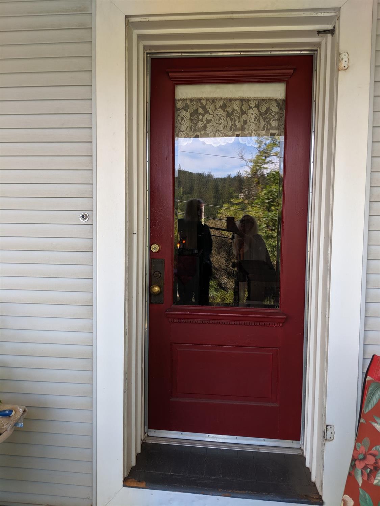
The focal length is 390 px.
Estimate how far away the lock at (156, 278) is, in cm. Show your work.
Edges: (157, 258), (156, 303)
Real span ≈ 24.6 cm
Apparent span = sqrt((157 - 156)^2 + (303 - 258)^2) = 45 px
Depth = focal length * real span / apparent span = 390 * 24.6 / 45 = 213.2 cm
